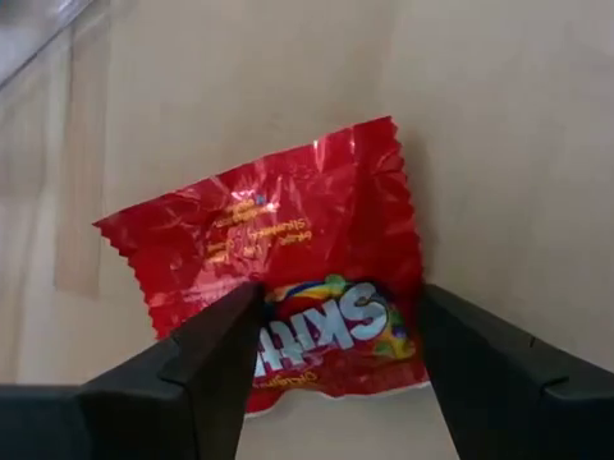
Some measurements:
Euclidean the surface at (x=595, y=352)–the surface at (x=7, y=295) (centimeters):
17.6
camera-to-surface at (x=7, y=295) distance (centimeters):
13.4
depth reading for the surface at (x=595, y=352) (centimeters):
10.7
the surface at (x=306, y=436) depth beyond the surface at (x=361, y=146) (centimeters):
2.9
